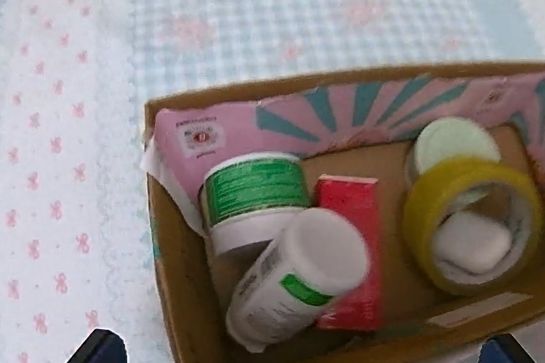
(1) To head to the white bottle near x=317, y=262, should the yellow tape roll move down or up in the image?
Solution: Down.
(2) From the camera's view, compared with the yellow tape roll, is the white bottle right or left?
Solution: Left.
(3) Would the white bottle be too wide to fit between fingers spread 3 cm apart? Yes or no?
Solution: Yes.
